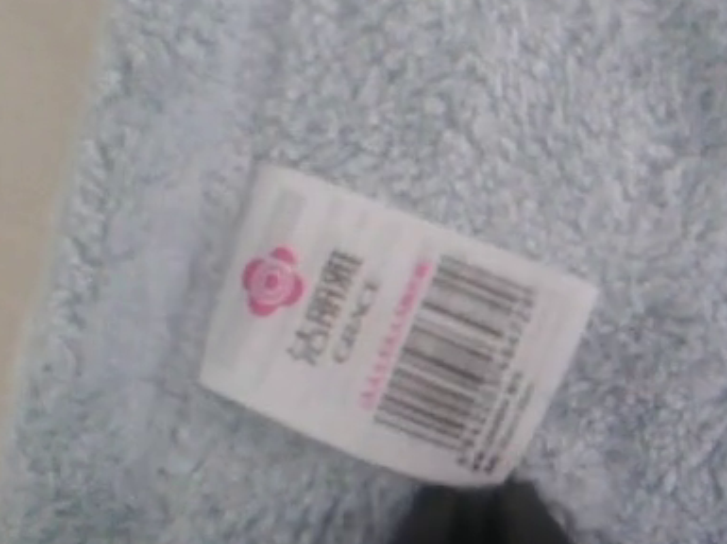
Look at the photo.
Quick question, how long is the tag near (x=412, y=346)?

4.5 centimeters

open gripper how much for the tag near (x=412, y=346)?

3.2 centimeters

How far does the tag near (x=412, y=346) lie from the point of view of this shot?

12.2 centimeters

